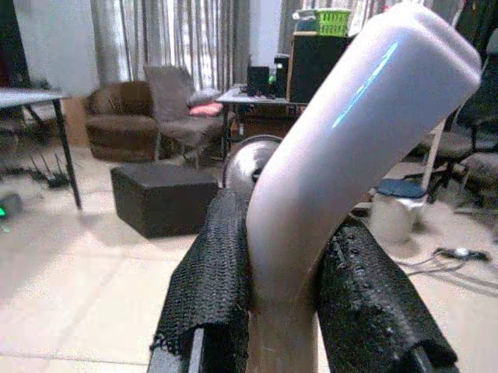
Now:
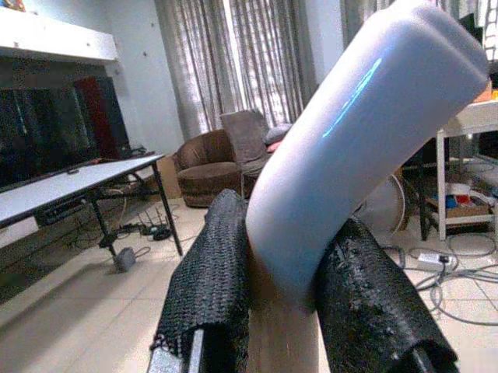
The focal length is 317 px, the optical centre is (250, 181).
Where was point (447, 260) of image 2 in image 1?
hidden
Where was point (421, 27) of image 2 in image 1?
moved
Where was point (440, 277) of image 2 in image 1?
hidden
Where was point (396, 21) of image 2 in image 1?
on the gripper
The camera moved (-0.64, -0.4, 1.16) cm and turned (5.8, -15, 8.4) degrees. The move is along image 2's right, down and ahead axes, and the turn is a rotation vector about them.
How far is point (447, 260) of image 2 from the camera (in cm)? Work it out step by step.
Same point in image 1: hidden, so can't triangulate
Estimated depth ~ 129.1 cm
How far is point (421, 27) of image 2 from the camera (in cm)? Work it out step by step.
Same point in image 1: it moved, so can't triangulate
Estimated depth ~ 6.0 cm
